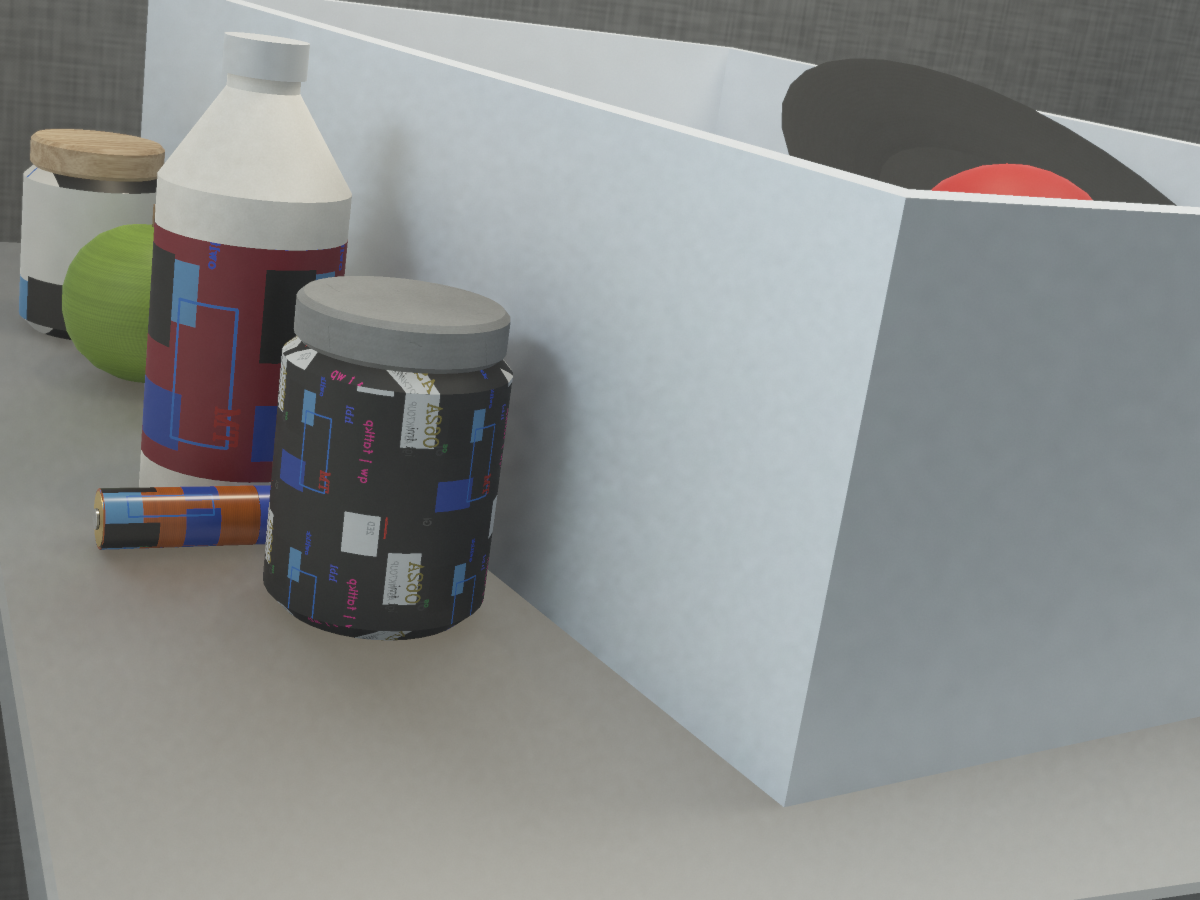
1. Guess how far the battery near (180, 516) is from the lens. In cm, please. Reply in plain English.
The camera is 54.1 centimetres from the battery near (180, 516).
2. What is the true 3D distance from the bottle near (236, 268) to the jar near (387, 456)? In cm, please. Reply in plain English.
The distance is about 11.9 centimetres.
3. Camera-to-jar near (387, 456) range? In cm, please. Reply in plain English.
The jar near (387, 456) sits about 47.9 centimetres away.
